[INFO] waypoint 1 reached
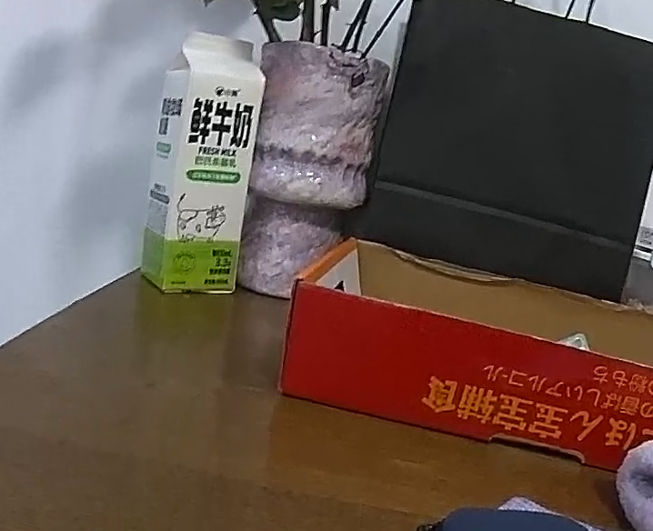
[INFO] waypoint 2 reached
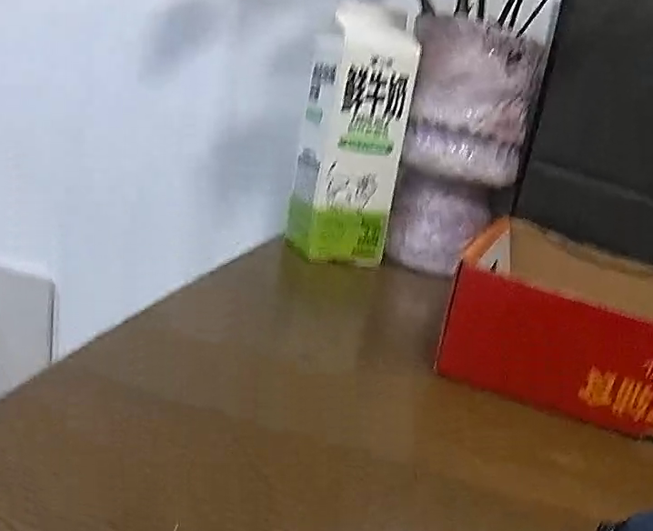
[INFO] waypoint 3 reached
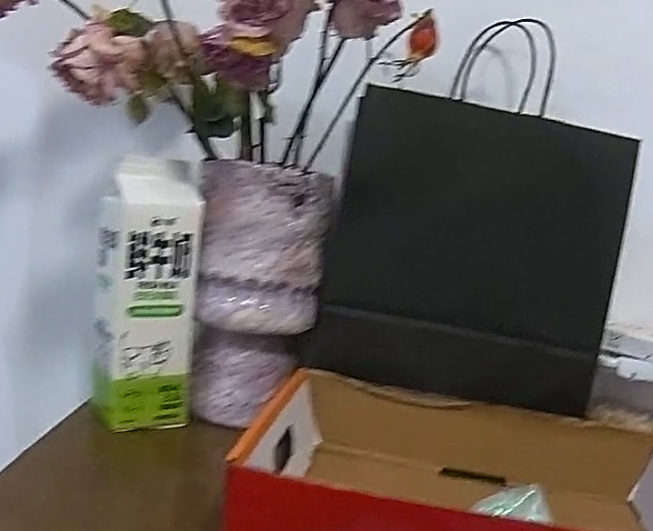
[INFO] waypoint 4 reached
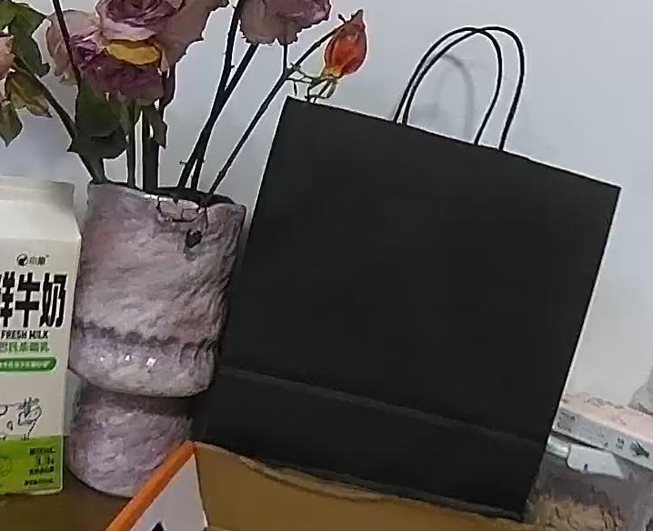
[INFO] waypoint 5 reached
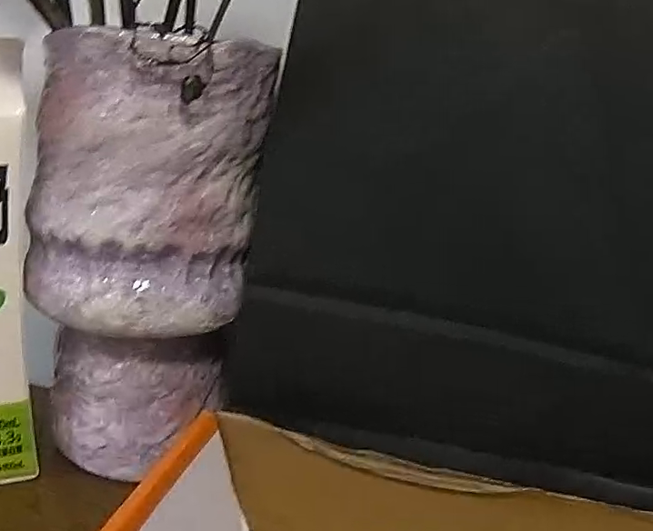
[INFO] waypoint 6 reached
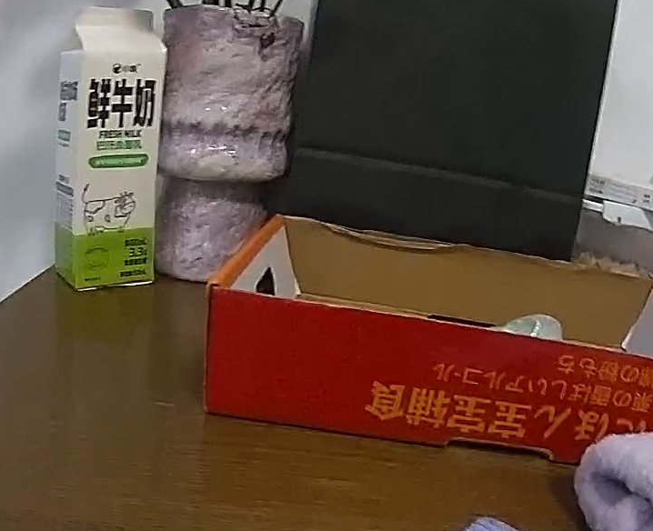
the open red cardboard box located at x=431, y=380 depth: 33 centimetres.
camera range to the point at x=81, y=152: 51 centimetres.
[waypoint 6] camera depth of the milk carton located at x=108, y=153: 52 centimetres.
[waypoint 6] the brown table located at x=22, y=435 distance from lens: 31 centimetres.
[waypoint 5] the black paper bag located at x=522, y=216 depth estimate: 29 centimetres.
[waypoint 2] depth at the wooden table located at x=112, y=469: 25 centimetres.
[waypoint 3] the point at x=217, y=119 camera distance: 58 centimetres.
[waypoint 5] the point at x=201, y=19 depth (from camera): 39 centimetres.
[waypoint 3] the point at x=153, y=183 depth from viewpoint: 56 centimetres.
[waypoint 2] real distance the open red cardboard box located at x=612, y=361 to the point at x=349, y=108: 32 centimetres.
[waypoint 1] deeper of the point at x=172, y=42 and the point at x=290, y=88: The point at x=172, y=42.
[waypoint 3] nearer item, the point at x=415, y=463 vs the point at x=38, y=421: The point at x=415, y=463.
